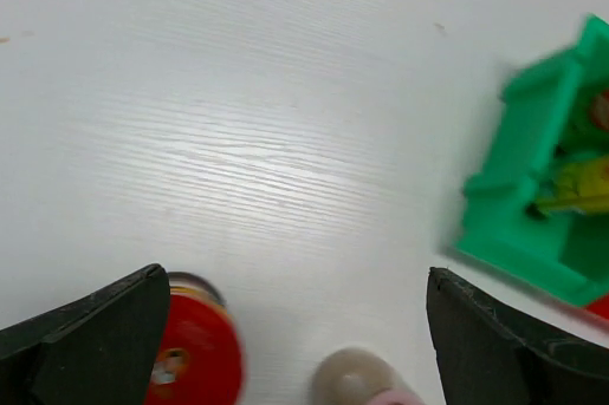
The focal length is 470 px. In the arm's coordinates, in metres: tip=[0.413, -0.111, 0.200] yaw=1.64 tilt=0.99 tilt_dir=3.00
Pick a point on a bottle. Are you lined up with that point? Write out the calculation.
Bottle: at (362, 402)
Going straight down, the gripper lands at: (228, 267)
Gap right in the image ~ 0.074 m
Gap up in the image ~ -0.081 m
Image right, in the arm's axes = (cos(yaw), sin(yaw)) = (cos(1.64), sin(1.64)) = (-0.069, 0.998)
Image up, in the arm's axes = (-sin(yaw), cos(yaw)) = (-0.998, -0.069)
Move = gap right * image right + gap up * image up = 0.074 * (-0.069, 0.998) + (-0.081) * (-0.998, -0.069) = (0.076, 0.079) m
Goal = tip + move = (0.413, -0.111) + (0.076, 0.079) = (0.489, -0.032) m
Distance to move = sqrt(0.076**2 + 0.079**2) = 0.110 m
Lined up (within 0.02 m)? 0.110 >= 0.02, so no
